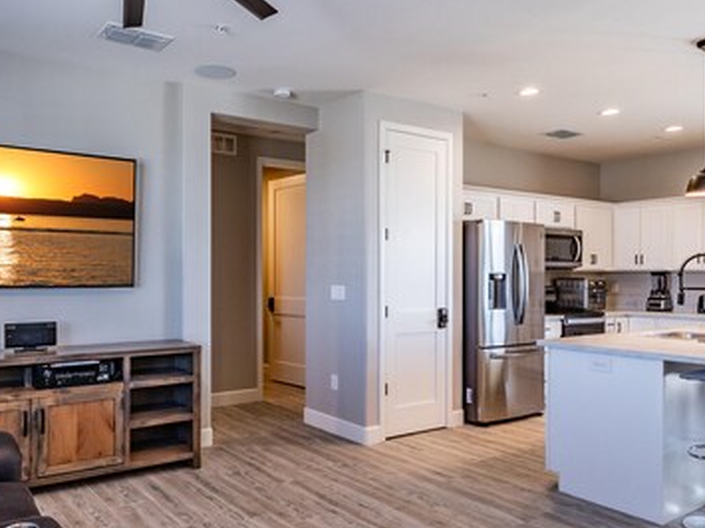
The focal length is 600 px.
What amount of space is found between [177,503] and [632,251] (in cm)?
609

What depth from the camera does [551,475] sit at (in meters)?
4.04

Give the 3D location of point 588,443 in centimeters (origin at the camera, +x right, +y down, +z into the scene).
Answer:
(129, 101, 358)

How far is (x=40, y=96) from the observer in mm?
3789

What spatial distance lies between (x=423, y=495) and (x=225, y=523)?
1.20m

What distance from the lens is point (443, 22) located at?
11.8 feet

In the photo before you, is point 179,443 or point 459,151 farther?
point 459,151

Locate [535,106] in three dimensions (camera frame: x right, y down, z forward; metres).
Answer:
(1.48, -1.31, 5.41)

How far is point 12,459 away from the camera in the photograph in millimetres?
2158

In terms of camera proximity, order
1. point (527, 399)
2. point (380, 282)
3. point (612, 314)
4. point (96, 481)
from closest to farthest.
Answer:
point (96, 481)
point (380, 282)
point (527, 399)
point (612, 314)

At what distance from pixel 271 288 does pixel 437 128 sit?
2.87 m

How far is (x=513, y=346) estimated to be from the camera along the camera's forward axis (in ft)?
18.3

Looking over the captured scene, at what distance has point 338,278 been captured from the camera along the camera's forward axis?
4939mm

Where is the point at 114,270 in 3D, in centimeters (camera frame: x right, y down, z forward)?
(-166, 5, 397)

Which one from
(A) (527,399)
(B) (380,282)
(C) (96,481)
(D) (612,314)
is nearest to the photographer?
(C) (96,481)

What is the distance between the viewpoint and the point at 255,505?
329 centimetres

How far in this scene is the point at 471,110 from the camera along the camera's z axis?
18.0ft

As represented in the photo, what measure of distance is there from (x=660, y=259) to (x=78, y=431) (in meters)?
6.41

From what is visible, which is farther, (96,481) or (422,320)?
(422,320)

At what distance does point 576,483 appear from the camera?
143 inches

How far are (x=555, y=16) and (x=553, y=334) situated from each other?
11.2ft

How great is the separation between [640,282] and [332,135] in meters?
4.64

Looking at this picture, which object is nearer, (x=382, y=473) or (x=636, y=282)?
(x=382, y=473)
